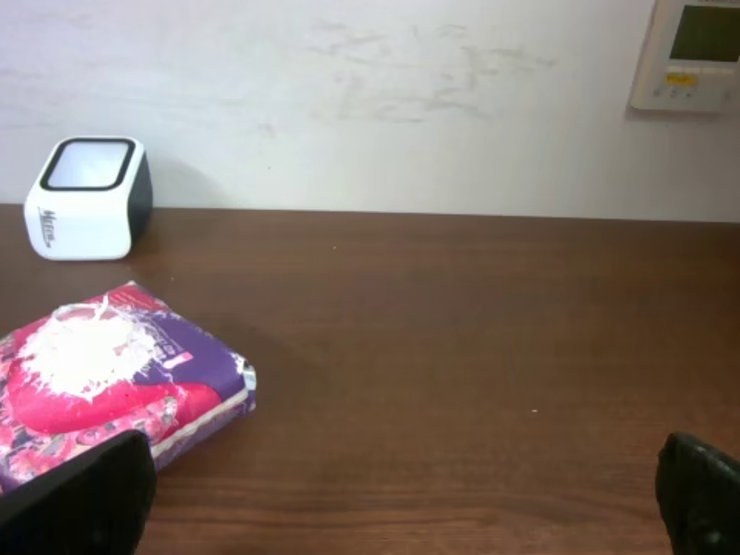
Input: Lateral shift needed to align the end effector with the packet?
Output: left 16.3 centimeters
Input: What's the approach distance from the fingertips to the packet?
Output: 13.8 centimeters
